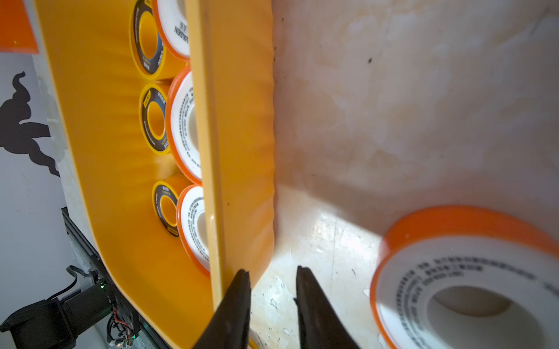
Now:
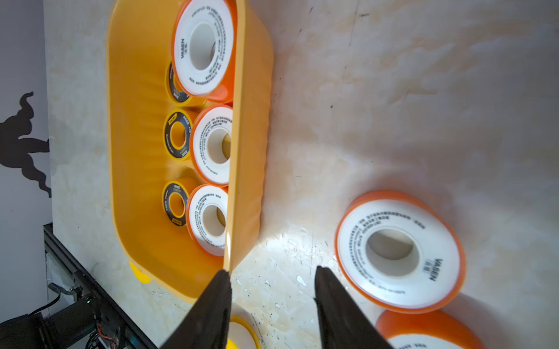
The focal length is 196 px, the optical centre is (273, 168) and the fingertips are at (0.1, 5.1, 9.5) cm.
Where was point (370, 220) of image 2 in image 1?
[442, 266]
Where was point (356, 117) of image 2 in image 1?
[416, 75]
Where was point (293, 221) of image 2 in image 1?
[305, 237]
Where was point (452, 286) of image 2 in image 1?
out of view
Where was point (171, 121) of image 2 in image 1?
[146, 102]
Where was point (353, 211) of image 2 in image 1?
[409, 246]
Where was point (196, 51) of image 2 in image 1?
out of view
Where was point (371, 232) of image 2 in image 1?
[442, 286]
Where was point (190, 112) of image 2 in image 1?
[164, 87]
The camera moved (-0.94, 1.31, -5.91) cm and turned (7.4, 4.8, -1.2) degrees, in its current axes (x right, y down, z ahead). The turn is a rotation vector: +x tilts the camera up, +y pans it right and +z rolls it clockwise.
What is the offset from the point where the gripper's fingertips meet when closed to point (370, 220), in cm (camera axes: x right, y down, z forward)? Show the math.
In image 1: (442, 266)
Lens distortion: small
With the camera's turn undone = (442, 266) rotated by (-7.4, -4.8, 1.2) degrees = (424, 295)
Disparity in y = 295 - 220 = 75 px
Pixels from centre = 295 - 168 = 127 px
Depth = (focal length * move down - pixels from centre * move ahead) / disparity = (196 * 1.31 - 127 * (-5.91)) / 75 = (256.76 - (-750.57)) / 75 = 1007.33 / 75 = 13.4 cm
Right of the camera: about 6.7 cm
Down from the camera: about 3.3 cm
From the fingertips = (right, down, depth) - fingertips = (6.7, 3.3, 13.4) - (0.1, 5.1, 9.5) = (6.6, -1.8, 3.9) cm
Would closing now pinch that exact spot? no
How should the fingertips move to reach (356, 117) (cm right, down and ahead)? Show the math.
In image 1: (416, 75)
Lens distortion: small
With the camera's turn undone = (416, 75) rotated by (-7.4, -4.8, 1.2) degrees = (388, 111)
Disparity in x = 388 - 356 = 32 px
Pixels from centre = 388 - 273 = 115 px
Depth = (focal length * move right - pixels from centre * move ahead) / disparity = (196 * (-0.94) - 115 * (-5.91)) / 32 = (-184.24 - (-679.65)) / 32 = 495.41 / 32 = 15.5 cm
Right of the camera: about 6.6 cm
Down from the camera: about -3.8 cm
From the fingertips = (right, down, depth) - fingertips = (6.6, -3.8, 15.5) - (0.1, 5.1, 9.5) = (6.5, -8.9, 6.0) cm
Would closing now pinch that exact spot? no
